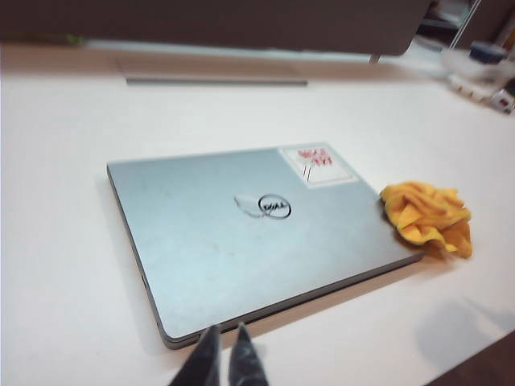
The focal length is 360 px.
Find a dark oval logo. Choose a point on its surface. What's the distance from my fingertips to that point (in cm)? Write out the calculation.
Where the fingertips would meet: at (228, 340), depth ~ 9.5 cm
Dark oval logo: at (274, 205), depth ~ 42.5 cm
Forward = object depth - fingertip depth = 42.5 - 9.5 = 33.0 cm
Right of the fingertips ~ 2.1 cm
Down from the fingertips ~ -2.4 cm
Total distance = sqrt(forward**2 + right**2 + down**2) = sqrt(33.0**2 + 2.1**2 + (-2.4)**2) = 33.2 cm
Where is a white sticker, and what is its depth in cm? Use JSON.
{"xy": [315, 164], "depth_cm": 51.5}
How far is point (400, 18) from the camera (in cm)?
90.7
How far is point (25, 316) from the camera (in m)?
0.28
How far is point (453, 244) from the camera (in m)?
0.47
